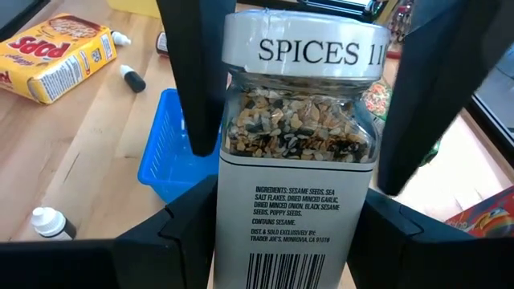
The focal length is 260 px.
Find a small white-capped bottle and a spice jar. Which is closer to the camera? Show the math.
Small white-capped bottle: at (52, 225), depth ≈ 19.3 cm
Spice jar: at (302, 59), depth ≈ 6.1 cm
Depths: 6.1 < 19.3
Closer to the camera: spice jar
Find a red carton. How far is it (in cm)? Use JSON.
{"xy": [486, 220], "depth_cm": 23.7}
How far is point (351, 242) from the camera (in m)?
0.081
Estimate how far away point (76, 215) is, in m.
0.232
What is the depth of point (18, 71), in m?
0.275
